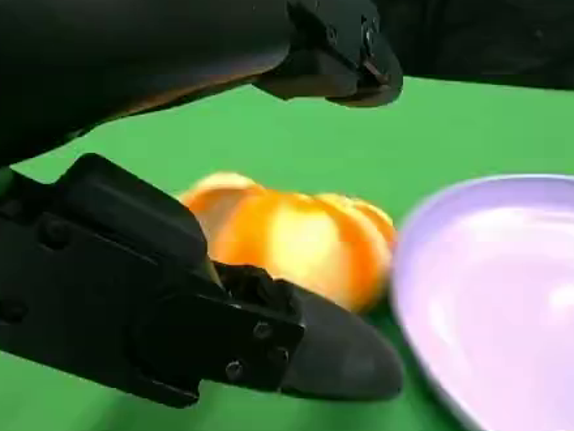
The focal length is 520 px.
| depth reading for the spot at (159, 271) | 8.7cm |
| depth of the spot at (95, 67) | 6.2cm |
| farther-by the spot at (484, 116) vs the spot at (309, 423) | 23.4cm |
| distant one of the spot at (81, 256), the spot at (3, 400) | The spot at (3, 400) |
